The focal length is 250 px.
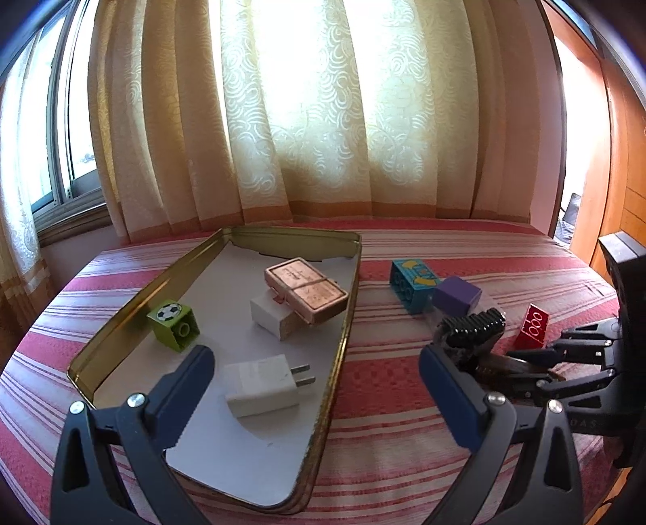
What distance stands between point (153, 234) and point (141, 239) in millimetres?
42

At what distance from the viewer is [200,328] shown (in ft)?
0.72

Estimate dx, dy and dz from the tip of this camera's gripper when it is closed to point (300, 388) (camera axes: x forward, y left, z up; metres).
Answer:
(0.036, 0.011, -0.047)

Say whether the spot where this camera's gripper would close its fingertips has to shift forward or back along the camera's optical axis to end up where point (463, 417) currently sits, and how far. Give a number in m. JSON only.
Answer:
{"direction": "back", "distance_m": 0.068}

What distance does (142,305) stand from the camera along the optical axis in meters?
0.20

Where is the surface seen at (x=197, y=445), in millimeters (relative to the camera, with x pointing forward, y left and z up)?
(122, 79, -112)

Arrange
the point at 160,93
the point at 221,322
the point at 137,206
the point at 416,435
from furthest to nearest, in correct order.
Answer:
the point at 137,206, the point at 160,93, the point at 221,322, the point at 416,435

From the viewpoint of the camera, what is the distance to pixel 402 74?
31.6 centimetres

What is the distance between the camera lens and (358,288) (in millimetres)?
284

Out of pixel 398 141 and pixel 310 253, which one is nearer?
pixel 310 253

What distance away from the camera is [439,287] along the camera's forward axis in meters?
0.20

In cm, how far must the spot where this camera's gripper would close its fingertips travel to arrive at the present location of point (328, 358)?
7.0

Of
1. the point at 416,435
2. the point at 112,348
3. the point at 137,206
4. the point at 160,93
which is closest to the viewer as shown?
the point at 416,435

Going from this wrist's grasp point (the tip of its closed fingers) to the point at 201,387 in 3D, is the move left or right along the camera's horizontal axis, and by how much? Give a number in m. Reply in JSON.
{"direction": "left", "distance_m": 0.049}

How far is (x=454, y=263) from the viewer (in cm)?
33.1

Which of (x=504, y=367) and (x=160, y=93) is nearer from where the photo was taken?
(x=504, y=367)

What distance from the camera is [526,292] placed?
0.26 meters

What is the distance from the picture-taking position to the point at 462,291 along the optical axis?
0.20m

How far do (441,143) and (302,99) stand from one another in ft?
0.98

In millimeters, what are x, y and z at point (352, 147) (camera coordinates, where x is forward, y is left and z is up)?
(392, -65, 229)

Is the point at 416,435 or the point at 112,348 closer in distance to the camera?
the point at 416,435

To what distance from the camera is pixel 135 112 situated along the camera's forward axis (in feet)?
0.94

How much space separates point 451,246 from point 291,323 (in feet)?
1.05

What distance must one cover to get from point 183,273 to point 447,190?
1.725 feet

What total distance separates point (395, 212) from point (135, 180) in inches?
21.45

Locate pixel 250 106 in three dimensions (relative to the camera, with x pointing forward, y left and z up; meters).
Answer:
(0.325, 0.108, 0.280)

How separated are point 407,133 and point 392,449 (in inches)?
18.77
